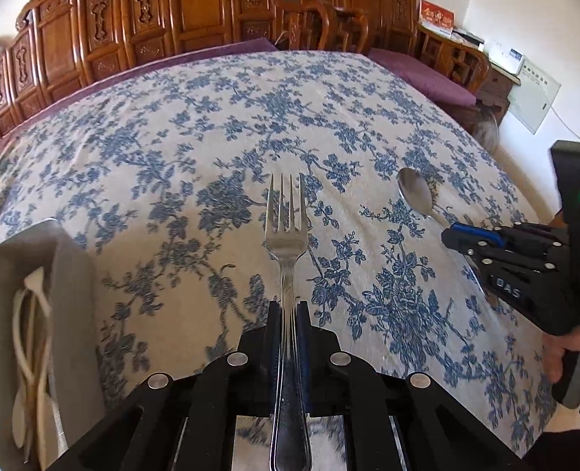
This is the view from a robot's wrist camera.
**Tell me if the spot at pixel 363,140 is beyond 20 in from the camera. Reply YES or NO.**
NO

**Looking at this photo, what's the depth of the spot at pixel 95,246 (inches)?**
7.3 in

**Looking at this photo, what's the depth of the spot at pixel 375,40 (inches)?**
40.1 in

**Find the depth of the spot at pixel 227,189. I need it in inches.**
9.0 in

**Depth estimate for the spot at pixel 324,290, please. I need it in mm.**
178 mm

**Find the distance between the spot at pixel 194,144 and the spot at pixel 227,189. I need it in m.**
0.087 m

